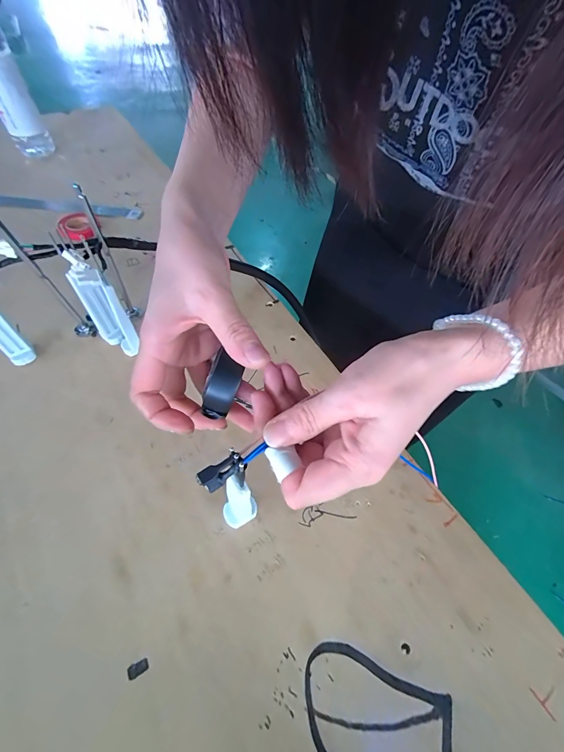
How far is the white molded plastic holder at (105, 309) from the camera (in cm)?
34.1
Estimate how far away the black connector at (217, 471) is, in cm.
18.5
